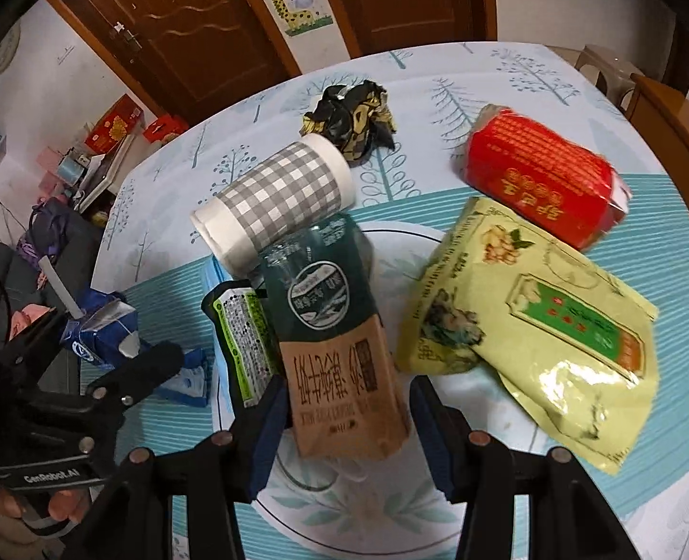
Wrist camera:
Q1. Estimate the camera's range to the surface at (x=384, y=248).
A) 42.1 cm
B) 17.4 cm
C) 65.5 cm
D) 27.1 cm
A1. B

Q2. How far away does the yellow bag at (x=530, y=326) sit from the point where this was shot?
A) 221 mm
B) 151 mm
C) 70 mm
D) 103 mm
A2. D

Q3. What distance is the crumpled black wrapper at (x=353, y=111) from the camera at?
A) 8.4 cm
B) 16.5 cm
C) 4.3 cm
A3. B

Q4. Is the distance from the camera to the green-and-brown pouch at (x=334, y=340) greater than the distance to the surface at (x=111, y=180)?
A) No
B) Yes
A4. A

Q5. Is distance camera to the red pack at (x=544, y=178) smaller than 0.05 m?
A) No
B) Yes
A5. A

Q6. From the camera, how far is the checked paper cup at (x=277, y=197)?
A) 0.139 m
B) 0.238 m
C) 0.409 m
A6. A

